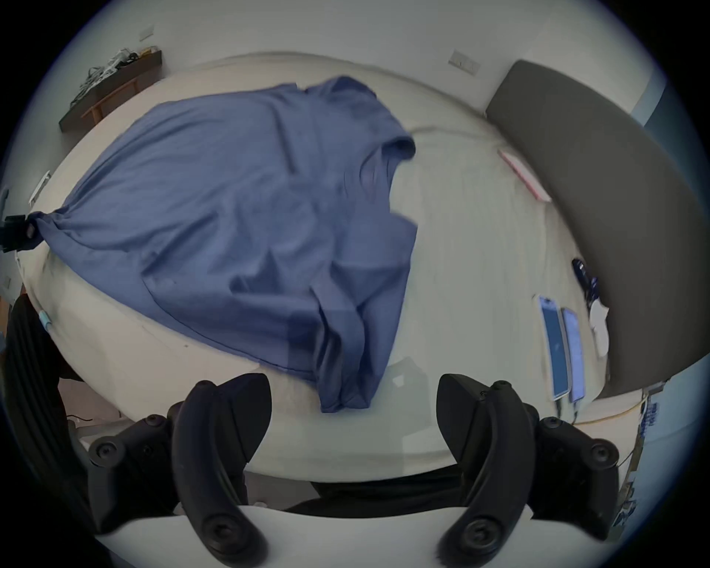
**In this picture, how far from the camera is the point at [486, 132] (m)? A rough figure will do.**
0.56 m

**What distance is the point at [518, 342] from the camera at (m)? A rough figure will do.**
0.20 m

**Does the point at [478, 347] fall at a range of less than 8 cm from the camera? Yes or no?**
No

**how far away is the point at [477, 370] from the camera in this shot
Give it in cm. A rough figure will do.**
17 cm

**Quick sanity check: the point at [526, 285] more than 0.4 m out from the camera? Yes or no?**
No

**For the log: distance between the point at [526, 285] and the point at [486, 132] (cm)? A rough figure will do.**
71 cm

